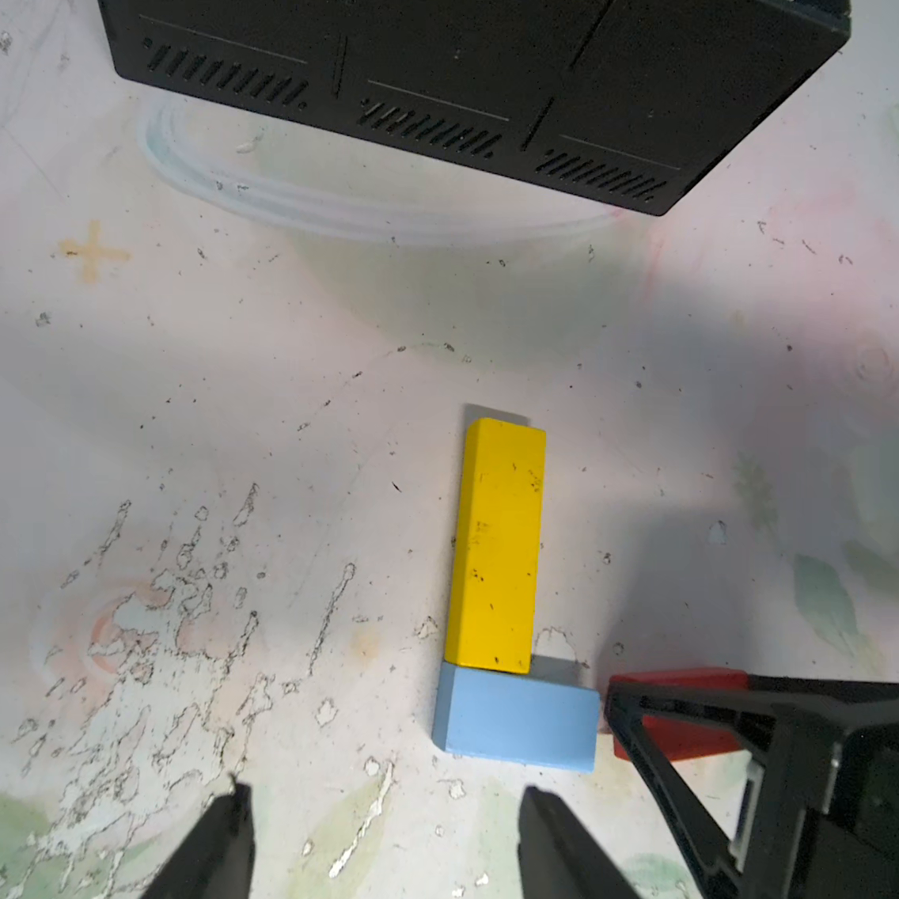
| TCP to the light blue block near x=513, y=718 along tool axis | 7.6 cm |
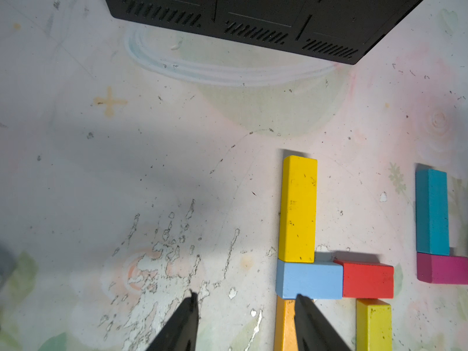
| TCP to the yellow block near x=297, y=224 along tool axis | 8.0 cm |
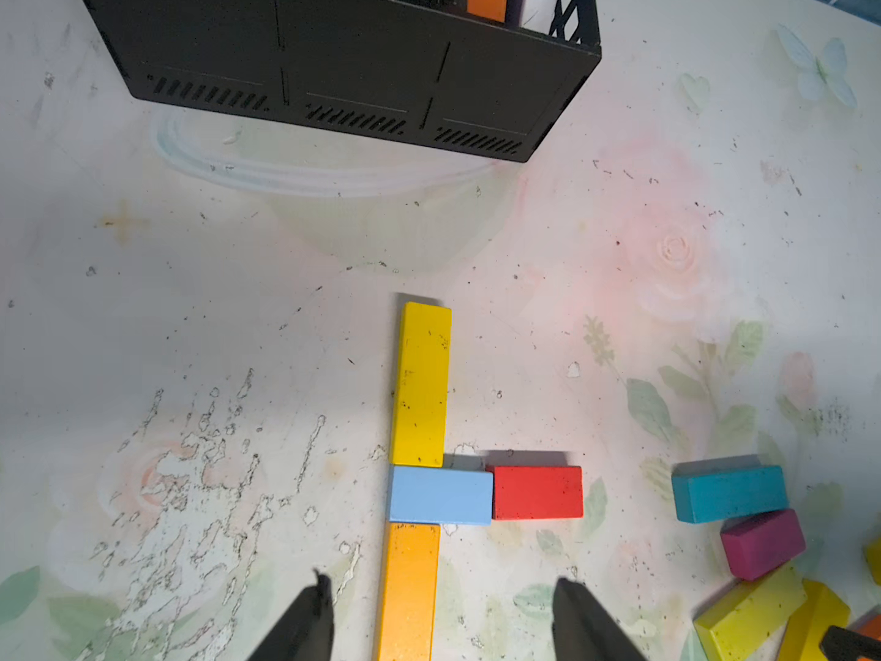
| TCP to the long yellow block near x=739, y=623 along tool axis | 10.7 cm |
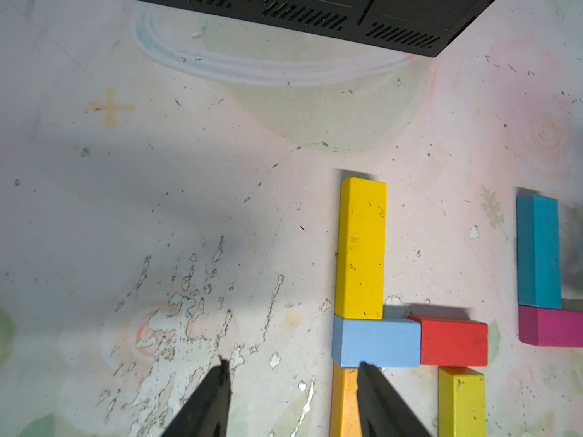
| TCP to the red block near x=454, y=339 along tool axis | 6.9 cm |
